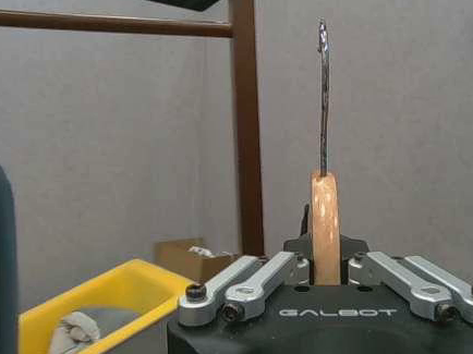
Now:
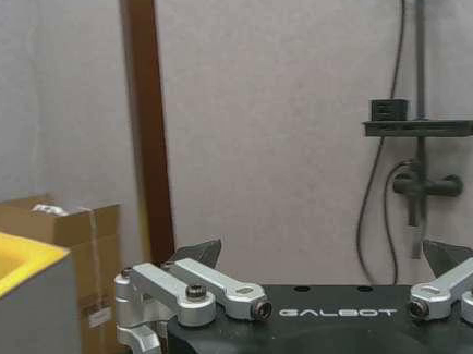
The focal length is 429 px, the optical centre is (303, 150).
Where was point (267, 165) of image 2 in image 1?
[388, 221]
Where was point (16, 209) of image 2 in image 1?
[177, 249]
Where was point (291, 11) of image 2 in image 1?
[412, 72]
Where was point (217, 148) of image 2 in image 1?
[341, 203]
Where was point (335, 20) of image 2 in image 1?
[454, 78]
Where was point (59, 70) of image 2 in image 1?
[216, 130]
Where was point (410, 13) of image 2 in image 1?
out of view
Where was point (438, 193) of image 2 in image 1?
out of view
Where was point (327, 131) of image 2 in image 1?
[448, 190]
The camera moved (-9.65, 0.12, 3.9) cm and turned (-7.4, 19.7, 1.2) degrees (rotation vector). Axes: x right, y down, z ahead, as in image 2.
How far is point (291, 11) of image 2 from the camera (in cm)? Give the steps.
Match in image 1: (412, 72)
Lens distortion: small
Without the rotation = (412, 72) rotated by (7.4, -19.7, -1.2) degrees = (261, 15)
Parallax in x = 261 − 291 = -30 px
Pixels from centre = 261 − 303 = -42 px
Depth = (focal length × move right − pixels from centre × move ahead) / parallax = (429 × (-9.65) − (-42) × 3.9) / (-30) = (-4139.85 − (-163.8)) / (-30) = -3976.05 / (-30) = 132.5 cm
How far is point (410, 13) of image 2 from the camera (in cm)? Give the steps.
Match in image 1: out of view, so can't triangulate
Estimated depth ≈ 115.0 cm
